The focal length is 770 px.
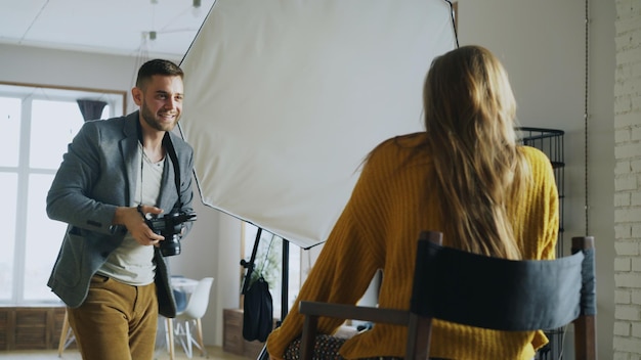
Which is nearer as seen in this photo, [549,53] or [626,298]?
[626,298]

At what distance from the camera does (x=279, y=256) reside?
763 centimetres

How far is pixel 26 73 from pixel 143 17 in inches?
70.2

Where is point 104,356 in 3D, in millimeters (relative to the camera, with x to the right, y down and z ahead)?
(-609, 499, 2176)

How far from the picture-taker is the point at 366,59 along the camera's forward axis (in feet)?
7.54

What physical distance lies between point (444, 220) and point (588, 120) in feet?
10.0

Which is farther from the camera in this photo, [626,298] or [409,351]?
[626,298]

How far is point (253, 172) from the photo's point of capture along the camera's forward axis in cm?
215

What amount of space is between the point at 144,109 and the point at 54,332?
6186 mm

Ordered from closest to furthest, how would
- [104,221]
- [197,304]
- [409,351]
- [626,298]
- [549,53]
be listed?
[409,351] < [104,221] < [626,298] < [549,53] < [197,304]

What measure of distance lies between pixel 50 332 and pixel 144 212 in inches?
250

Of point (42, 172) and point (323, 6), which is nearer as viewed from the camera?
point (323, 6)

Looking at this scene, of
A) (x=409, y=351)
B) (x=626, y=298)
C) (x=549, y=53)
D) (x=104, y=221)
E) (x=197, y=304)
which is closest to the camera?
(x=409, y=351)

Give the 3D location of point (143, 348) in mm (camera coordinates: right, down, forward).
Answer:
(-539, 514, 2352)

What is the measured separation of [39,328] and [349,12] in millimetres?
6593

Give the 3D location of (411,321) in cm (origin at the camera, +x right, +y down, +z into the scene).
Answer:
(14, 22, 117)

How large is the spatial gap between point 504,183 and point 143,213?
1.12m

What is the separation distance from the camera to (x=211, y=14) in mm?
2094

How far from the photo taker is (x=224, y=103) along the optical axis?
211 cm

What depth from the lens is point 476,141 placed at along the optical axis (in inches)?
50.8

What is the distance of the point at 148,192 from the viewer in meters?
2.34

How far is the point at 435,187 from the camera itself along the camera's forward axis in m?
1.30

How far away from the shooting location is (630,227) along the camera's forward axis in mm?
3717
